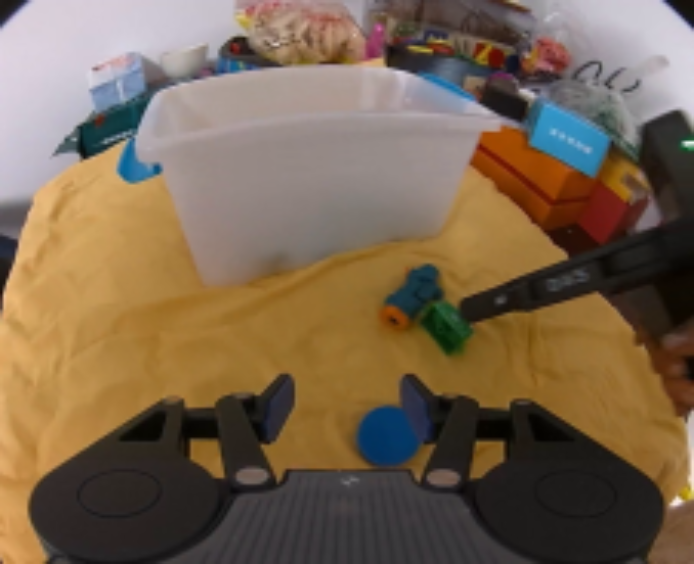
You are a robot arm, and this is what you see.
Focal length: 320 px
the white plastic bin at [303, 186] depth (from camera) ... 202 mm
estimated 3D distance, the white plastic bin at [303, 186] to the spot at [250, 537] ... 200 mm
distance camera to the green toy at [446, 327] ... 228 mm
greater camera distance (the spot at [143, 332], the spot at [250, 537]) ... The spot at [143, 332]
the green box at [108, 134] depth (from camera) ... 370 mm
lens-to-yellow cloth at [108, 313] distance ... 214 mm
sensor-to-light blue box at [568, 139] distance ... 277 mm
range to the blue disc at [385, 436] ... 186 mm
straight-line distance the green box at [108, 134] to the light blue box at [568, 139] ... 673 mm
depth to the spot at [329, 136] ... 175 mm
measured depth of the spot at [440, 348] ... 235 mm
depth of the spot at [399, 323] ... 236 mm
